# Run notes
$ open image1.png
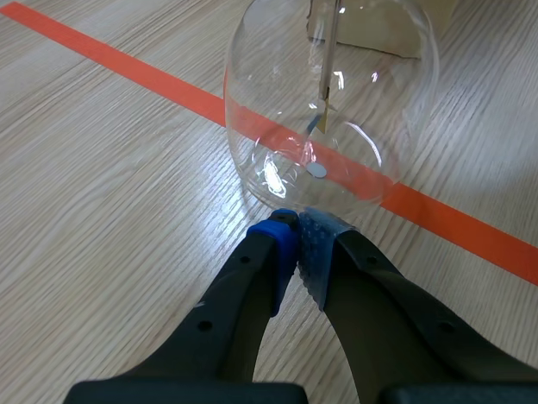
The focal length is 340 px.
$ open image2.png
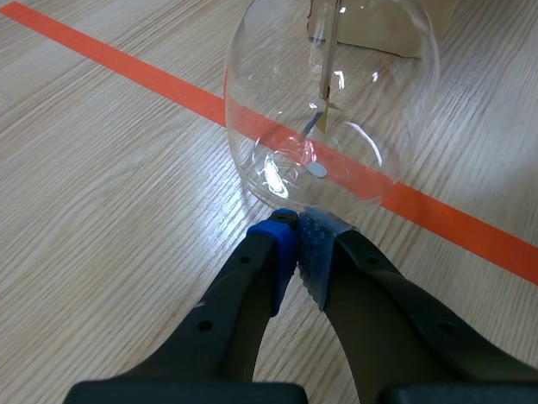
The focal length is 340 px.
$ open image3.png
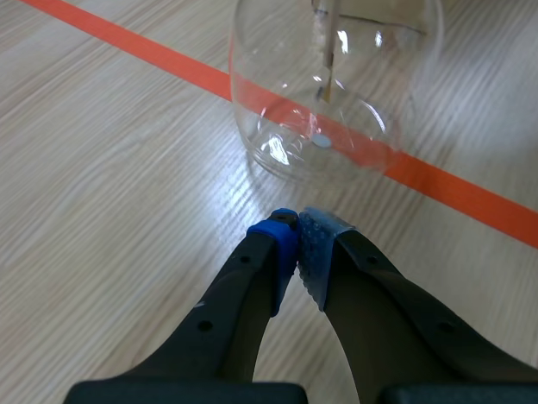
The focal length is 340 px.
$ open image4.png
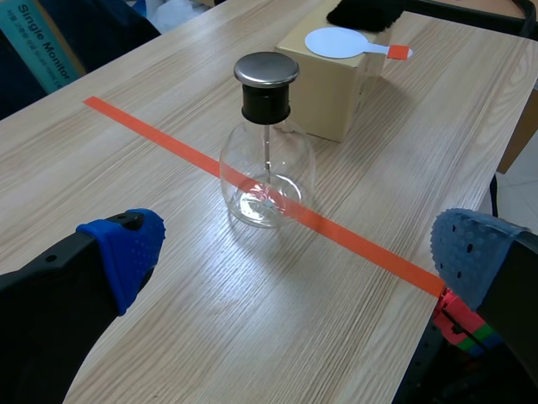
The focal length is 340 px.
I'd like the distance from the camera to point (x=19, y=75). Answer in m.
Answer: 0.523 meters
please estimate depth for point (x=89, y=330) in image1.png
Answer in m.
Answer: 0.154 meters
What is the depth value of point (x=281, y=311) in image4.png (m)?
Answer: 0.292 meters
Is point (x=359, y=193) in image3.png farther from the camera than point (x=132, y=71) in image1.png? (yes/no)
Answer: No
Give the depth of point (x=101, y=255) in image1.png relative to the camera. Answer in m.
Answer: 0.174 meters
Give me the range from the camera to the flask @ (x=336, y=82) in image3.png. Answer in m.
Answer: 0.222 meters
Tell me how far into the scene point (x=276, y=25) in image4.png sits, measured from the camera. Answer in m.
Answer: 0.635 meters
